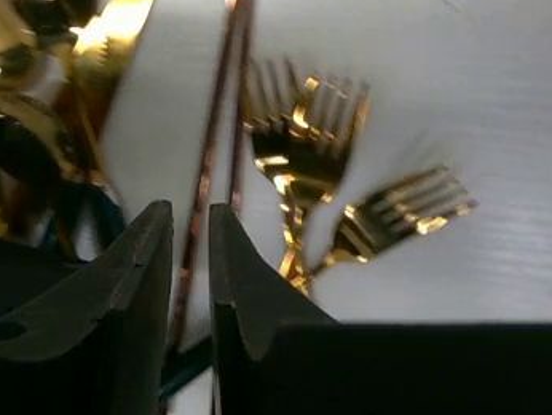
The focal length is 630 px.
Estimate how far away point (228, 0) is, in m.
0.234
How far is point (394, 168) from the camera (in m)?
0.238
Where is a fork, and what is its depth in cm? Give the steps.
Location: (417, 205)
Opposite edges: (368, 196), (391, 247)
Size in pixels = √((391 - 368)² + (247 - 196)²) = 56 px
Actual size ≈ 2.3 cm
Depth = focal length · actual size / size in pixels = 630 · 2.3 / 56 = 25.9 cm
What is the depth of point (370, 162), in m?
0.239
